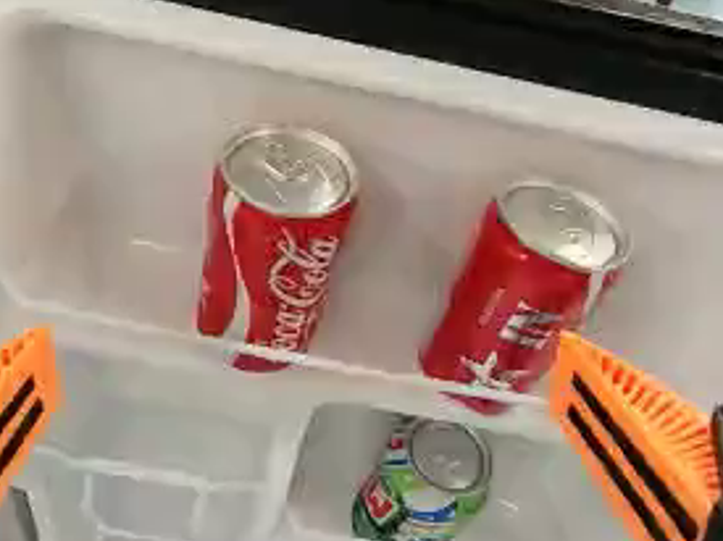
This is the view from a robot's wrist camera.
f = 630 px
What is the direct line distance between the point at [616, 182] and the green can located at [419, 487]? About 207mm
Which of these is closer to the viewer: the top shelf located at [88, 166] or the green can located at [419, 487]? The top shelf
Camera-to-point at [348, 416] range? About 408mm
In this picture, how far from the camera is the point at [627, 458]? About 154mm
